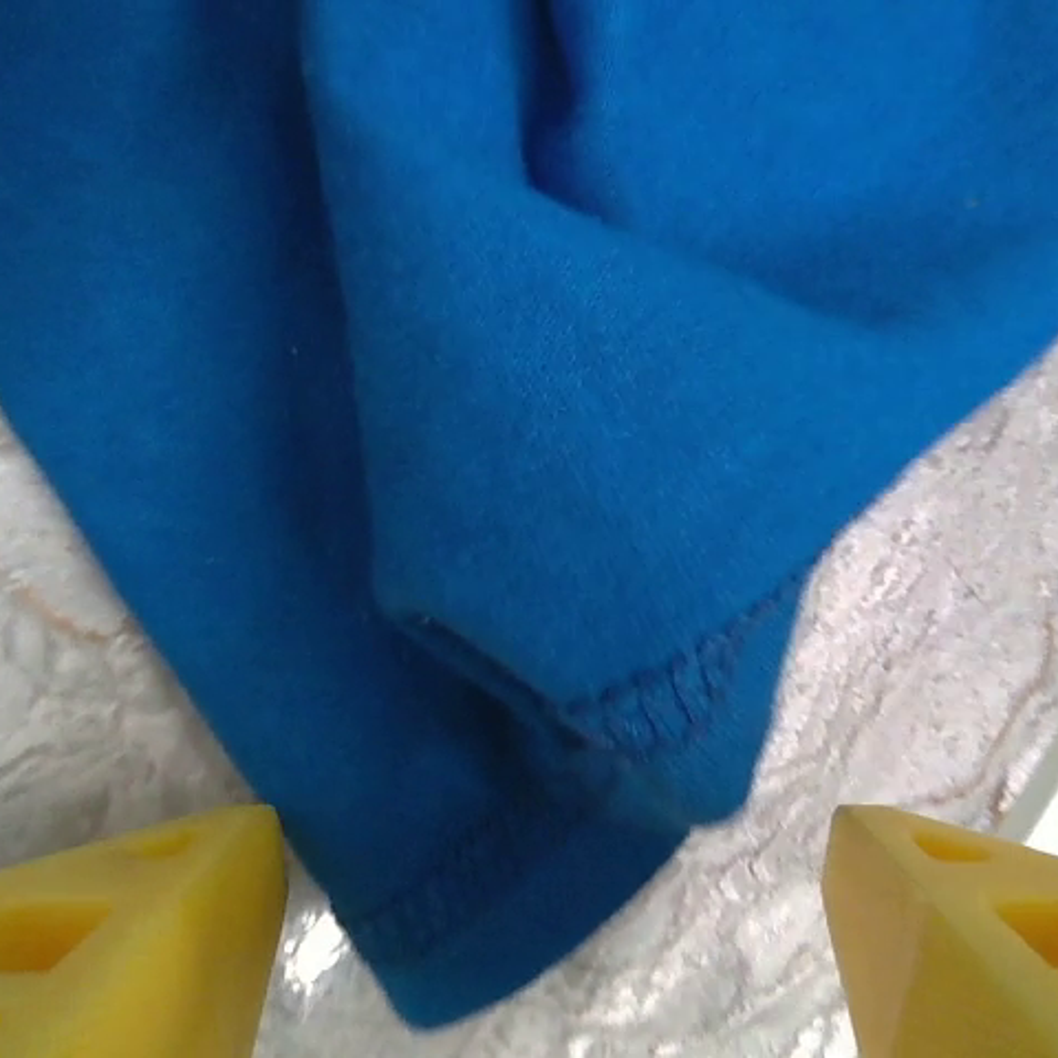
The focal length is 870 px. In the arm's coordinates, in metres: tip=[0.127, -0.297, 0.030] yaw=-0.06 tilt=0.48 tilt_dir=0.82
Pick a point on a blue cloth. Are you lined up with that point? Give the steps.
Blue cloth: at (459, 353)
Spot straight below the gripper: (533, 828)
Gap right in the picture ≈ -0.011 m
Gap up in the picture ≈ 0.051 m
Picture right, in the arm's axes = (cos(yaw), sin(yaw)) = (cos(-0.06), sin(-0.06)) = (0.998, -0.060)
Picture up, in the arm's axes = (-sin(yaw), cos(yaw)) = (0.060, 0.998)
Move = gap right × picture right + gap up × picture up = -0.011 × (0.998, -0.060) + 0.051 × (0.060, 0.998) = (-0.008, 0.052) m
Goal = tip + move = (0.127, -0.297) + (-0.008, 0.052) = (0.119, -0.245) m
Distance to move = √((-0.008)² + 0.052²) = 0.053 m
Lined up (within 0.02 m)? 0.053 ≥ 0.02, so no
